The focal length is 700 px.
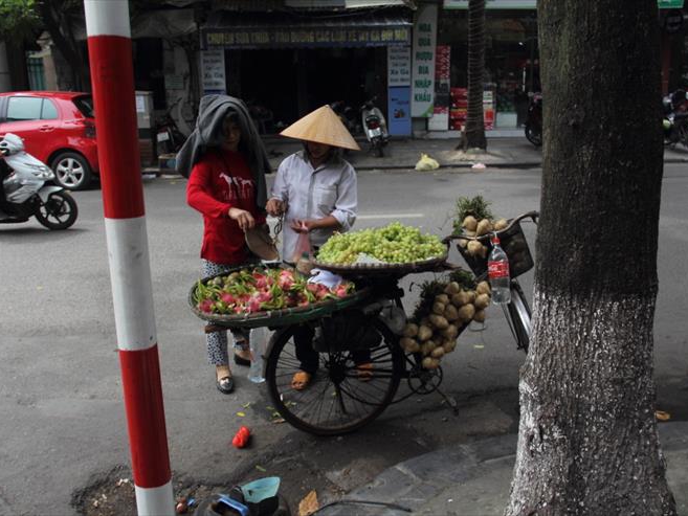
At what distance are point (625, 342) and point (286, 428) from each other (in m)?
2.11

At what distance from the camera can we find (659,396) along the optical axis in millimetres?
4267

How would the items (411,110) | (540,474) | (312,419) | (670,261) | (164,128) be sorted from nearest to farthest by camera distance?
1. (540,474)
2. (312,419)
3. (670,261)
4. (164,128)
5. (411,110)

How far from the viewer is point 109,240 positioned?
5.91 feet

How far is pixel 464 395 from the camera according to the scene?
4324 mm

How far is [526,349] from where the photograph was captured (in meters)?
4.12

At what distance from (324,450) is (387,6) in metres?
13.3

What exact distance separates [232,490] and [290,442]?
1001mm

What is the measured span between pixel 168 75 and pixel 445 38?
6712 millimetres

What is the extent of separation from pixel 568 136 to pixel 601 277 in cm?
51

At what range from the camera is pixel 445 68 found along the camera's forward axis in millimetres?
16692

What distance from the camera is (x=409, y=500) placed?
3136mm

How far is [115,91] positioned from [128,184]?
23 cm

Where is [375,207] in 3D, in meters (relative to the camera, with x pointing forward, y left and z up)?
(9.78, -0.44, 0.70)

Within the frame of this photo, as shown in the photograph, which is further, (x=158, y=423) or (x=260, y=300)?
(x=260, y=300)

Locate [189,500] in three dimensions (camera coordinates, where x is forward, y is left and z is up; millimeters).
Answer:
(3317, 735, -1153)

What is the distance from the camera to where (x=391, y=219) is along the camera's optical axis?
8.96 m

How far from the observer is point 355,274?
11.6ft

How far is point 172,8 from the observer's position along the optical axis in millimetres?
15568

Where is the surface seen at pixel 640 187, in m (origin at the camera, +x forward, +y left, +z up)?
(2.35, -1.01, 0.24)

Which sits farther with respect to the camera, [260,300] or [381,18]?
[381,18]

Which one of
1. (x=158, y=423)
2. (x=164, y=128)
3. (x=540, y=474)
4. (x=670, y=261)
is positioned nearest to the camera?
(x=158, y=423)

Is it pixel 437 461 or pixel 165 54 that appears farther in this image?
pixel 165 54
